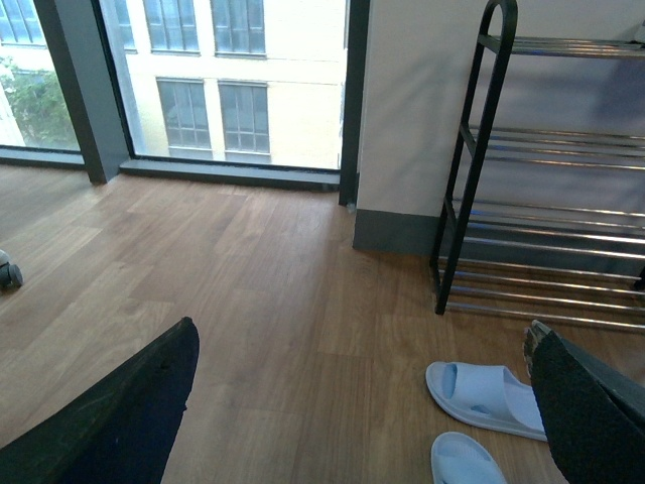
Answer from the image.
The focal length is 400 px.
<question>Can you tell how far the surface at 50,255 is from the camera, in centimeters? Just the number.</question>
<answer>101.8</answer>
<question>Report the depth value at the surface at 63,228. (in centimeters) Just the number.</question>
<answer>112.7</answer>
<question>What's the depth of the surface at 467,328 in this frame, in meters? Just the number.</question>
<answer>0.793</answer>
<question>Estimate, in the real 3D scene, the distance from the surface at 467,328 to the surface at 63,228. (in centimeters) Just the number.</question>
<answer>109.0</answer>
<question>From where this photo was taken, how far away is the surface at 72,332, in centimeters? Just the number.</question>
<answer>79.4</answer>
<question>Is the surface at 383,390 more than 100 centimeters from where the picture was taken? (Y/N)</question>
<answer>N</answer>
